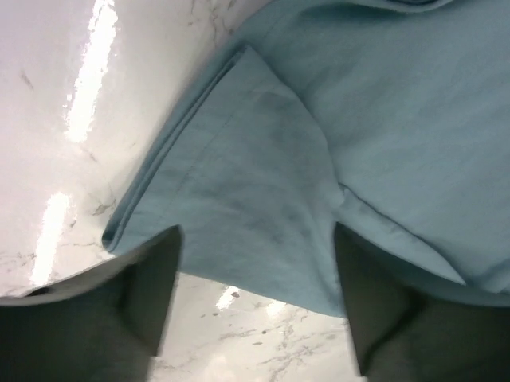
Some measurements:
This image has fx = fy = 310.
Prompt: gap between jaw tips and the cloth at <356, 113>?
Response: About 99 millimetres.

